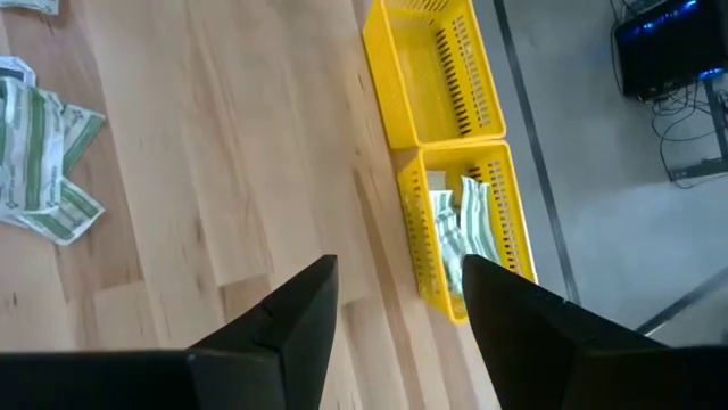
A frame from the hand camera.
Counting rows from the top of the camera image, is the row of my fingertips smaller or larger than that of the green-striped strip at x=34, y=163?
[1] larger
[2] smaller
[1]

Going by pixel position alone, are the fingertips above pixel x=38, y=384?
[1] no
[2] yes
[2]

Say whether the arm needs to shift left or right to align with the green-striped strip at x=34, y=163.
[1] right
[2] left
[2]

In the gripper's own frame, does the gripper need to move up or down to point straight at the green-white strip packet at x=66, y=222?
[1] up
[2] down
[2]

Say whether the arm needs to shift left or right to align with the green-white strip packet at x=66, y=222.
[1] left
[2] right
[1]

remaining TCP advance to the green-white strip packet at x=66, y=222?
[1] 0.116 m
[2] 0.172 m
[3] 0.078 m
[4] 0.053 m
[1]

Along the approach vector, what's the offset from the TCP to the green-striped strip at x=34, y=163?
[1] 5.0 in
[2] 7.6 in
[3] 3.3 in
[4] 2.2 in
[1]

